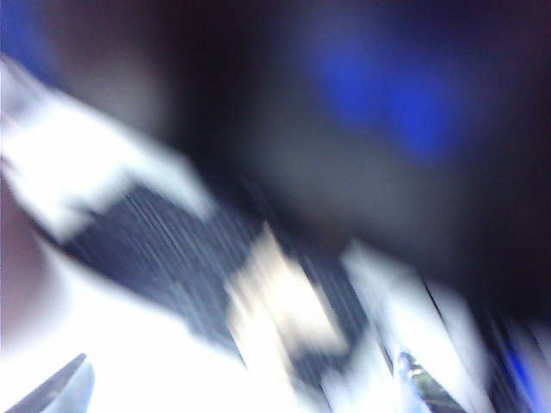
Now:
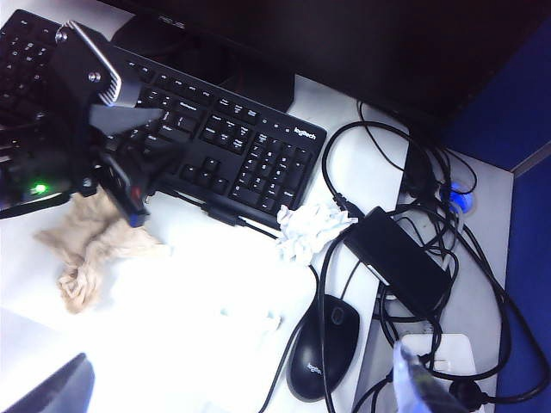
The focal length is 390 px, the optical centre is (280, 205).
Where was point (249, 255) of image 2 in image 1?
out of view
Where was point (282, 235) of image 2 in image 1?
out of view
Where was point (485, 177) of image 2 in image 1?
out of view
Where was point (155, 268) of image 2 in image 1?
out of view
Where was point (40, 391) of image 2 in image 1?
on the gripper
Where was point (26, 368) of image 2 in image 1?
out of view
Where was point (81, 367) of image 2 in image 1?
on the gripper
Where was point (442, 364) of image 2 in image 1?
out of view
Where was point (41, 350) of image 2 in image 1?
out of view
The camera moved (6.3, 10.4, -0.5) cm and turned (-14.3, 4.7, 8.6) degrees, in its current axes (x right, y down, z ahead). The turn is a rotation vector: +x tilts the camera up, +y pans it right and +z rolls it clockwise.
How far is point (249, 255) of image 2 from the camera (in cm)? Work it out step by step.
Match in image 1: out of view, so can't triangulate
Depth by eye ≈ 46.5 cm
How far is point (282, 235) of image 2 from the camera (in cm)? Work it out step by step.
Match in image 1: out of view, so can't triangulate
Depth by eye ≈ 46.9 cm
